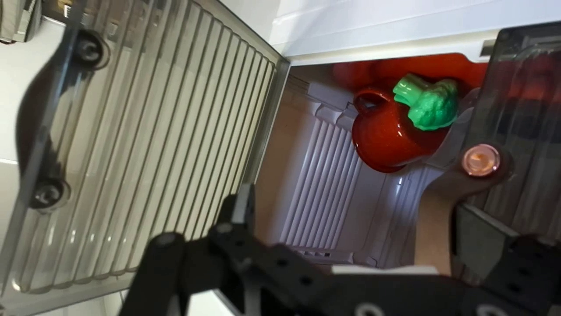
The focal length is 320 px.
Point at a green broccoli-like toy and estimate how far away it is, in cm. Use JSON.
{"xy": [429, 99], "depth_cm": 31.7}
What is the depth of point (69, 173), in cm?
17.3
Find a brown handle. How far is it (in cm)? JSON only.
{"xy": [369, 91], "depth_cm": 36.9}
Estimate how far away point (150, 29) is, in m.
0.191
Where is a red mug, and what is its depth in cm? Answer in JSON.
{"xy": [392, 143], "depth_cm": 37.3}
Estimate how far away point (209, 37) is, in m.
0.234
